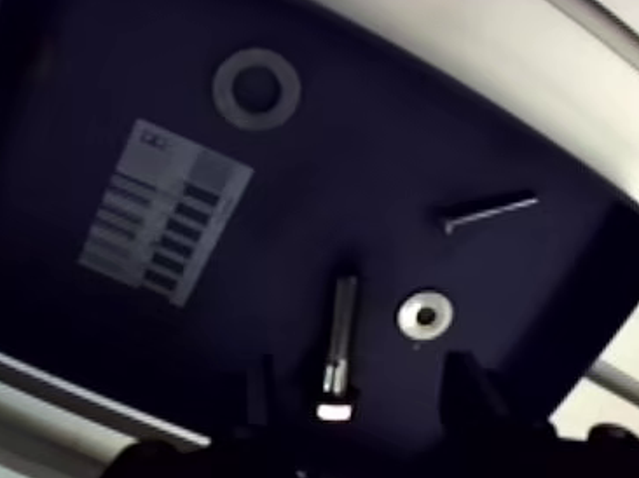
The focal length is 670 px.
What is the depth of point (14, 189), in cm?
19.0
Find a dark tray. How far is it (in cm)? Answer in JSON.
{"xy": [30, 133], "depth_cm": 18.1}
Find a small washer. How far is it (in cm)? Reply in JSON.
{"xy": [426, 314], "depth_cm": 20.7}
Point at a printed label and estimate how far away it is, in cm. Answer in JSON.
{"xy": [166, 210], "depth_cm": 19.2}
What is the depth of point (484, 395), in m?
0.15
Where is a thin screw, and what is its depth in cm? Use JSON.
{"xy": [487, 213], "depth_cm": 18.6}
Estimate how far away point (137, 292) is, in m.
0.21
